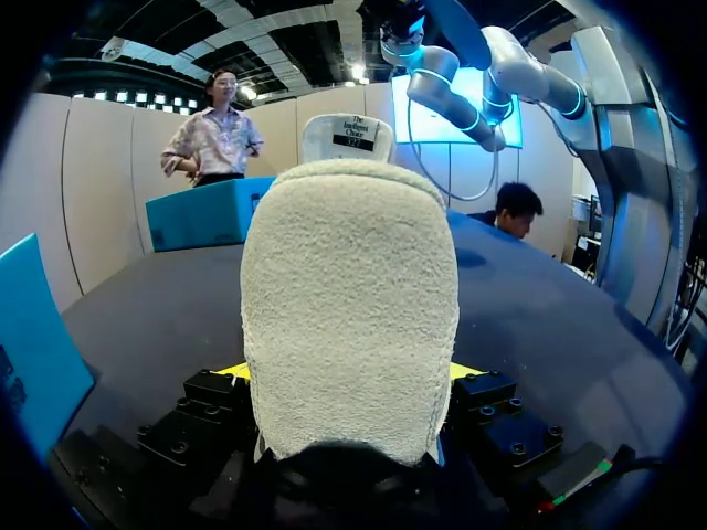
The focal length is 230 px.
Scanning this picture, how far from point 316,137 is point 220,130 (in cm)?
134.6

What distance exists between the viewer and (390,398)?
50 millimetres

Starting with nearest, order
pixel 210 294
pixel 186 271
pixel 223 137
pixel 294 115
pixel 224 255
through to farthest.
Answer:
pixel 210 294, pixel 186 271, pixel 224 255, pixel 223 137, pixel 294 115

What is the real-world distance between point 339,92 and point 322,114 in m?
0.311

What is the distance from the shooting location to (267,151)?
2.304m

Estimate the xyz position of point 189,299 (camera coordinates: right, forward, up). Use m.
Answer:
(-0.204, 0.243, -0.037)

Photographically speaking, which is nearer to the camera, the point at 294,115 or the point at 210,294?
the point at 210,294

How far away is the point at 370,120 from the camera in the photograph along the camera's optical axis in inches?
5.81

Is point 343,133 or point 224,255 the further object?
point 224,255

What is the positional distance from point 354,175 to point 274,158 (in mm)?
2730

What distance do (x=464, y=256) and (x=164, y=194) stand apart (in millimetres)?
2439

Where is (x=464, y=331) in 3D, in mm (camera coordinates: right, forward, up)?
(99, 182, -53)

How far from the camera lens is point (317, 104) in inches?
78.49

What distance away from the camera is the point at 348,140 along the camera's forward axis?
0.510 feet

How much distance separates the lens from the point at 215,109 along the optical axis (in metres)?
0.963

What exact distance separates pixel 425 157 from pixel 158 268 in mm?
2235

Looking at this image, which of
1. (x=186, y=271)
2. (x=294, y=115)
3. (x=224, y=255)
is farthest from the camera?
(x=294, y=115)

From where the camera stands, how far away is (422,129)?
1.556 meters

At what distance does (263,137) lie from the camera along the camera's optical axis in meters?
2.245

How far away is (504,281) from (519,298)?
4.8 centimetres

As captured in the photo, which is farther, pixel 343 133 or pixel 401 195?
pixel 343 133

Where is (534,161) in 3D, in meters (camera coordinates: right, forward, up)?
(1.942, 1.708, 1.156)

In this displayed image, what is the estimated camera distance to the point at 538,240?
202.5 centimetres
